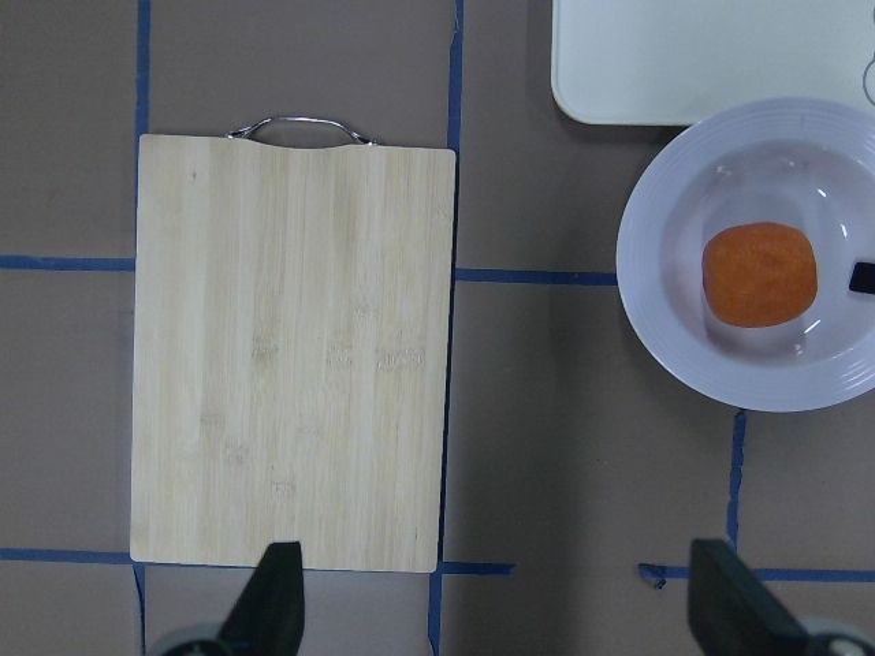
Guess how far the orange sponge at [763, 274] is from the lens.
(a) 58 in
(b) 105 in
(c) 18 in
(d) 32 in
c
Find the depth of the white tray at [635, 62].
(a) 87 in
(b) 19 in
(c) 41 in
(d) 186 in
b
